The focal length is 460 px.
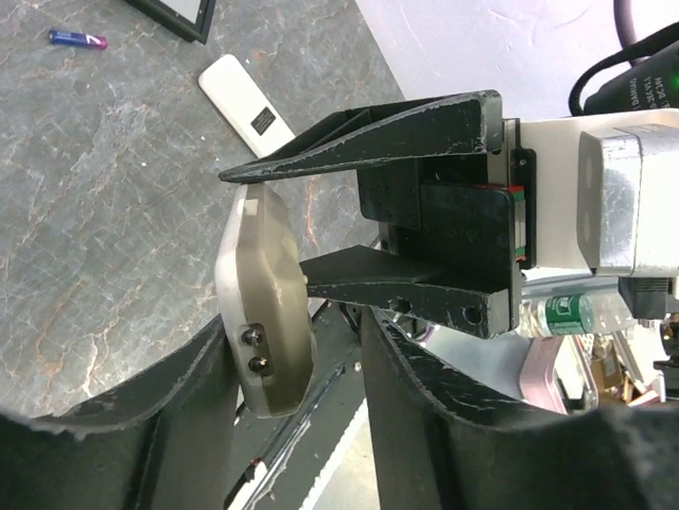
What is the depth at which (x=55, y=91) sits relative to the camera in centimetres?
34.4

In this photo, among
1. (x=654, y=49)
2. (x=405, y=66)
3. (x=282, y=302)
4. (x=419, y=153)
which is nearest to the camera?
(x=282, y=302)

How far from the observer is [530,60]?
2.172 feet

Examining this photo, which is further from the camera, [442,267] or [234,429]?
[234,429]

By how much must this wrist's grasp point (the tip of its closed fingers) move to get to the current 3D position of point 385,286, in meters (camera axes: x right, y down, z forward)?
(0.034, -0.005, 0.064)

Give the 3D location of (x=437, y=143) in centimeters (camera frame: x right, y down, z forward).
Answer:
(3.8, -4.3, 18.0)

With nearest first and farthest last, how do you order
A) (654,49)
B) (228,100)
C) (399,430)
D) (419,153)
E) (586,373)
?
(399,430), (419,153), (654,49), (228,100), (586,373)

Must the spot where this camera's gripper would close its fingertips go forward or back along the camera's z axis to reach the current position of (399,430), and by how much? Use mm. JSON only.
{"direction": "back", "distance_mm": 70}

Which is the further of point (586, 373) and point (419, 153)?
point (586, 373)

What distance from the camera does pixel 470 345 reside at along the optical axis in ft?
2.400

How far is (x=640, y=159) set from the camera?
0.132 metres

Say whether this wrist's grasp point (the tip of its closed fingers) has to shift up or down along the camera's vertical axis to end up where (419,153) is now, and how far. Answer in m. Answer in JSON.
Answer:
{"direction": "up", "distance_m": 0.059}

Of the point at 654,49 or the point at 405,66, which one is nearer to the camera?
the point at 654,49

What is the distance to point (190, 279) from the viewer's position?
401 millimetres

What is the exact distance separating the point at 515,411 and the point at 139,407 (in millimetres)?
56

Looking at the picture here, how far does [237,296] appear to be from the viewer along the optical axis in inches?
4.26

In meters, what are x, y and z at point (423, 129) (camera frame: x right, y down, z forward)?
(0.032, -0.049, 0.181)

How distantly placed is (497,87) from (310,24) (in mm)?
297

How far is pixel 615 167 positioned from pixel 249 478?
38.7 centimetres

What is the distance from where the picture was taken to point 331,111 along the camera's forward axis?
0.595 metres

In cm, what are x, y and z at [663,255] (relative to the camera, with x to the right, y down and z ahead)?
(9.2, 0.0, 13.7)

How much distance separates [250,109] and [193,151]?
0.081 metres

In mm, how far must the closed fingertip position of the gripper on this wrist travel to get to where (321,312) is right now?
367

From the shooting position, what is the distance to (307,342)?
11.8 cm

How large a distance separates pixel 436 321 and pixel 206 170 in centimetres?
30.7

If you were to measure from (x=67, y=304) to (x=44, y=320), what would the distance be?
0.062 ft

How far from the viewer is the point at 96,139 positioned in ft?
1.185
